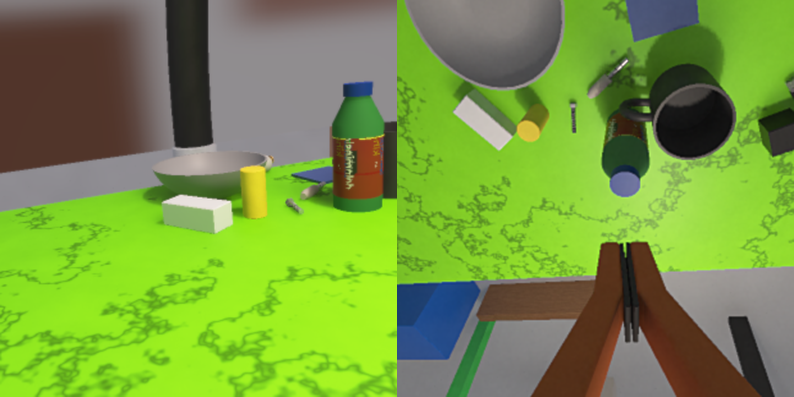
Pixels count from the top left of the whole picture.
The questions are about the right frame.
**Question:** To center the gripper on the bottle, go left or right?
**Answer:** Right.

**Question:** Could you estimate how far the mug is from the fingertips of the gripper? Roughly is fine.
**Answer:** Around 30 cm.

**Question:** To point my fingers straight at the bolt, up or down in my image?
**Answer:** Up.

